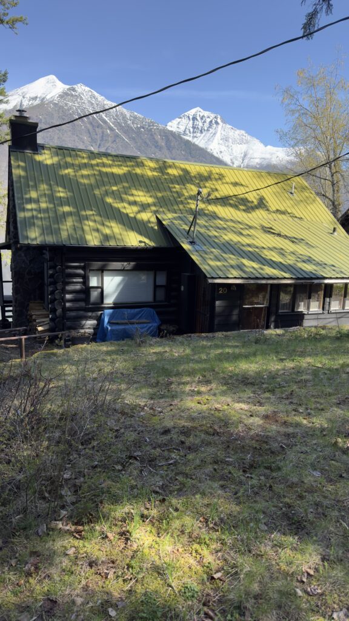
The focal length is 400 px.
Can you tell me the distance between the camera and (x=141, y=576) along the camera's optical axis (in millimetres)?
3492

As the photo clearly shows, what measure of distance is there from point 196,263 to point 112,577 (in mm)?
11209

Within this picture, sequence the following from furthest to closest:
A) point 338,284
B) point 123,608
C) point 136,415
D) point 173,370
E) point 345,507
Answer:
point 338,284, point 173,370, point 136,415, point 345,507, point 123,608

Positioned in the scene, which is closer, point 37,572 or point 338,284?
point 37,572

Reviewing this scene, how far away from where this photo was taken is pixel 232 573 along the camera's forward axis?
138 inches

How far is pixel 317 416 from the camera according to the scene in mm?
6570

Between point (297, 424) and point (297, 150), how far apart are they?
35204mm

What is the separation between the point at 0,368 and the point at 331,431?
7.06 m

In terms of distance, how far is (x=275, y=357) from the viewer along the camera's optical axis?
34.3 feet

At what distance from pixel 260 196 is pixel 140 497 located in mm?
18467

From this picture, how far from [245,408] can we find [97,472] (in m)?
2.97

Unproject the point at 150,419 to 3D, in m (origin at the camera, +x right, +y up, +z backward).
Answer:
(-0.39, -1.78, -6.45)

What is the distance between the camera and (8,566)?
11.8 feet

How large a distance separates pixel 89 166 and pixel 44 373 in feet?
37.1

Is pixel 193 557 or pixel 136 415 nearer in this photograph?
pixel 193 557

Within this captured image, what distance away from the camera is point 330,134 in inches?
1312

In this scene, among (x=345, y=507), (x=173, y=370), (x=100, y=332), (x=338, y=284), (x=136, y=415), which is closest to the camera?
(x=345, y=507)

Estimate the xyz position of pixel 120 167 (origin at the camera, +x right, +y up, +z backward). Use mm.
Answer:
(-2493, 6586, -18266)

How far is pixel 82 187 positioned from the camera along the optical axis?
16.3 meters

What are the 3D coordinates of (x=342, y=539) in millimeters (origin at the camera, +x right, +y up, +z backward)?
(1637, -2227, -3869)

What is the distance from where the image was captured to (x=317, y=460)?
5.22m

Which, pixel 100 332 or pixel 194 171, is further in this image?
pixel 194 171

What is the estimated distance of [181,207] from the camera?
17.6 m
